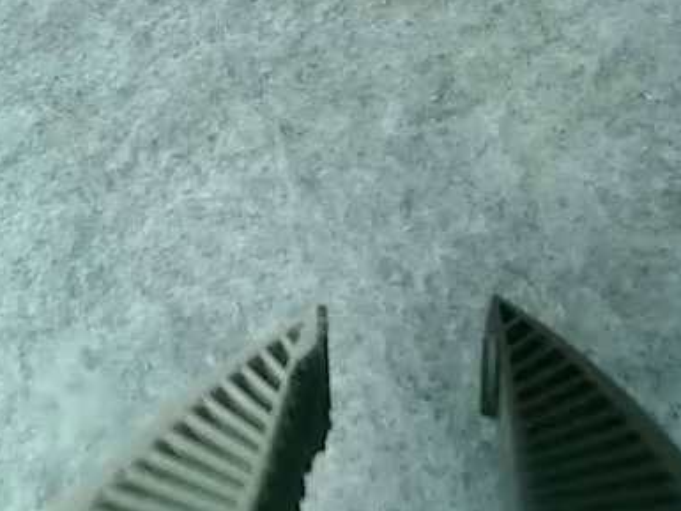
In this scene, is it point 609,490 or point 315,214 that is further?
point 315,214

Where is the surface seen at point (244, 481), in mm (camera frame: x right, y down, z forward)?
(-10, 25, 92)

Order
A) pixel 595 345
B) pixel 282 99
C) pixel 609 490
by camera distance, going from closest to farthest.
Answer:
pixel 609 490 → pixel 595 345 → pixel 282 99

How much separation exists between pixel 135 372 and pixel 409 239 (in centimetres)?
6.4

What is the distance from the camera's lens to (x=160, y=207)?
18.4 cm

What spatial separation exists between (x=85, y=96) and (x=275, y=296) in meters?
0.08

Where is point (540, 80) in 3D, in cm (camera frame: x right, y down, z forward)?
(4.1, -3.6, 16.0)

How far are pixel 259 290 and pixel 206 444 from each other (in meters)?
0.07

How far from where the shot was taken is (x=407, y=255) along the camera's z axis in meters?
0.16

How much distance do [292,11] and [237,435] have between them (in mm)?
119

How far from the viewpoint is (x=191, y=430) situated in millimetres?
101

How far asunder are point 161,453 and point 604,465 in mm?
50

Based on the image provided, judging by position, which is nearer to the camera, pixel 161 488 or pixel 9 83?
pixel 161 488

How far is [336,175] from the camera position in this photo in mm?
170

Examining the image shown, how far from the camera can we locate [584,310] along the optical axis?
0.14m

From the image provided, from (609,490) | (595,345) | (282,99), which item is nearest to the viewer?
(609,490)

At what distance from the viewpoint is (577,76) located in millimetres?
158

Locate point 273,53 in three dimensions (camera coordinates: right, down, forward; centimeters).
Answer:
(-1.6, -4.7, 18.7)

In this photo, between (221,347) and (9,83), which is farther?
(9,83)

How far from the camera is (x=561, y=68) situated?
159 millimetres

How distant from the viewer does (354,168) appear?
0.556ft

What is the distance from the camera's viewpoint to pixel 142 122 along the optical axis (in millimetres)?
194
